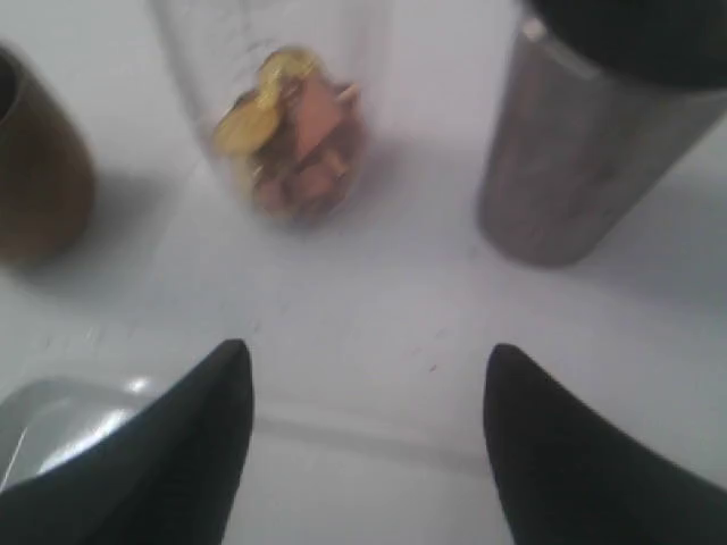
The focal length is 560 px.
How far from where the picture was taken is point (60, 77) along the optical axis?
35.0 centimetres

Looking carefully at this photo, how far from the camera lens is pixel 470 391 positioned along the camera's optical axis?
24.0 cm

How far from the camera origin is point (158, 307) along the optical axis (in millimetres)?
268

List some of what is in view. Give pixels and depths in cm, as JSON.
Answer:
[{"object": "tumbler", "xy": [591, 148], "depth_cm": 19.0}, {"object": "measuring cup", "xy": [284, 126], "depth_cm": 22.9}]

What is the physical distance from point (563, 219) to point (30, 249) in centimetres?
23.9

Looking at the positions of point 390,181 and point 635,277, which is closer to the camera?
point 635,277

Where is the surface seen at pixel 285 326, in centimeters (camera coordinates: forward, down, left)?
(26.0, 3.6, 3.6)

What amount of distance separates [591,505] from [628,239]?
0.233 meters

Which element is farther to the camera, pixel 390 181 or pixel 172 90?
pixel 172 90

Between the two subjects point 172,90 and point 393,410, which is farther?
point 172,90

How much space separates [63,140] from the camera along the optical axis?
245 millimetres

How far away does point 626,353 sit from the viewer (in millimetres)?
246

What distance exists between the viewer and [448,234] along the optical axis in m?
0.281

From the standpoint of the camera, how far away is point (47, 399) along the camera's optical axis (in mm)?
244

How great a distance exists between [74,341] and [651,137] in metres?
0.248

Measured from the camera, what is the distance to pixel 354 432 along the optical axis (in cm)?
23.3

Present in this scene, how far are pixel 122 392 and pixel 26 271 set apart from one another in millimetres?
89

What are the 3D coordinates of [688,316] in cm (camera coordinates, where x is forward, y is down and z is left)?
(25.3, 3.0, -14.6)
